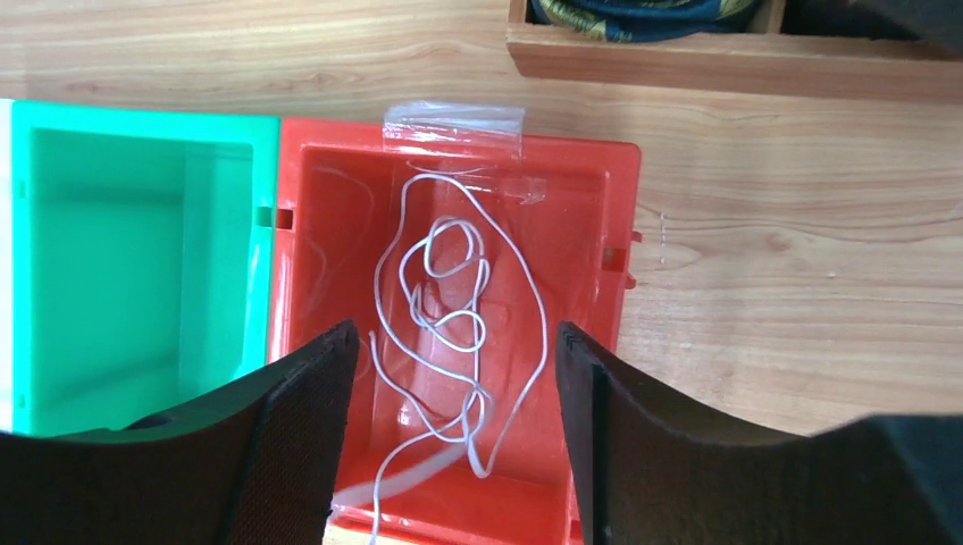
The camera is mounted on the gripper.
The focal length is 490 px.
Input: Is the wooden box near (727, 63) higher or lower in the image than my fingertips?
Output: Higher
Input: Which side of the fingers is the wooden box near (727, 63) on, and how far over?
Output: Right by 0.094m
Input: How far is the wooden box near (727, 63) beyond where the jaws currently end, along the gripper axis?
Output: 0.084m
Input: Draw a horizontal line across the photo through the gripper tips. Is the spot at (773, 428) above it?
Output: No
